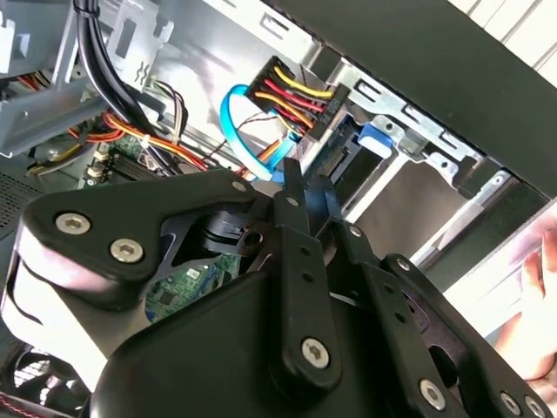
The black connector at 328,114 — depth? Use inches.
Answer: 5.4 inches.
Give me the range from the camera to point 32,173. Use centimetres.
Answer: 33.2 centimetres.
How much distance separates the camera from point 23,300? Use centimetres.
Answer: 7.6 centimetres.
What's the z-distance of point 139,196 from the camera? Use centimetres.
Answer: 8.6 centimetres.
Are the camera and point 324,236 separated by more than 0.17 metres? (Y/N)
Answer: N.
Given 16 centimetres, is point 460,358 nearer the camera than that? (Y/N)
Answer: Y.
